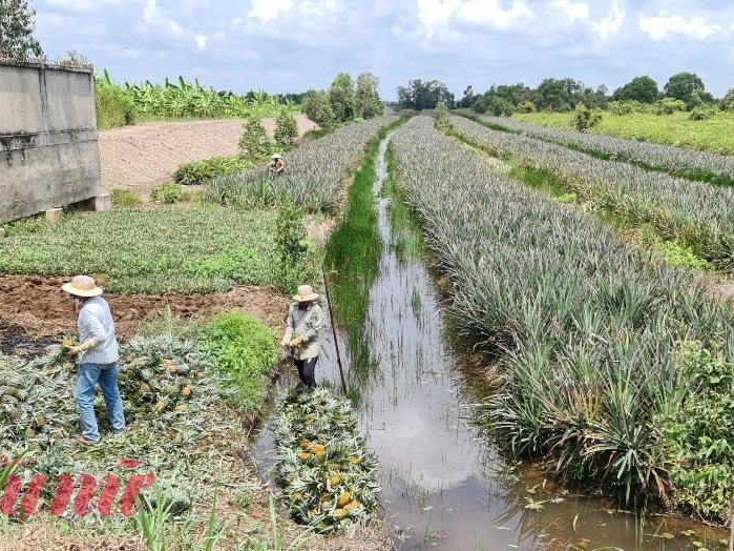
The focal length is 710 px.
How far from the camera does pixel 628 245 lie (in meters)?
9.94

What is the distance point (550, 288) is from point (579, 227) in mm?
3995

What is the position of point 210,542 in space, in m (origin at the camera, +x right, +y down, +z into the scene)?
(-0.73, 1.24, 3.34)

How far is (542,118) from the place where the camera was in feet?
231

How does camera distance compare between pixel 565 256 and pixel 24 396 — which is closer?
pixel 24 396

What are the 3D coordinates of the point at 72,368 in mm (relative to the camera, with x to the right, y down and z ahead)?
(-2316, 734, 5717)

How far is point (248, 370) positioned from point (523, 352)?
100 inches

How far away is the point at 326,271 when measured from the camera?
35.7 ft

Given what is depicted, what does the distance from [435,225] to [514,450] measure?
7592 mm

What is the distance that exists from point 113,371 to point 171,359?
37.9 inches

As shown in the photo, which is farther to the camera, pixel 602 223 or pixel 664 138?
pixel 664 138

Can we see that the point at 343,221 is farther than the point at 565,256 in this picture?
Yes

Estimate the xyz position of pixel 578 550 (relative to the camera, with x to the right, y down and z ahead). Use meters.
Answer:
(1.35, 1.76, 4.49)

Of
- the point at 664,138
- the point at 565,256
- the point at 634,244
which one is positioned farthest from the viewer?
the point at 664,138

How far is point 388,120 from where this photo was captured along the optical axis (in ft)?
255

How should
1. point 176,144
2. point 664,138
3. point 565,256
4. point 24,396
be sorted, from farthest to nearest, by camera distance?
point 664,138 > point 176,144 > point 565,256 > point 24,396

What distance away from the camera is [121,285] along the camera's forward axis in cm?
875

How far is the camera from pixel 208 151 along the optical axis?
2917 centimetres

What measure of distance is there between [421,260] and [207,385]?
7.07 m

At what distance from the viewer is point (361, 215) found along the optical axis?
1619cm

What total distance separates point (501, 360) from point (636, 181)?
38.2ft

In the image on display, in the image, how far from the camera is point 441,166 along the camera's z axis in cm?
2086

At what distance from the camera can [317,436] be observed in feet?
17.2
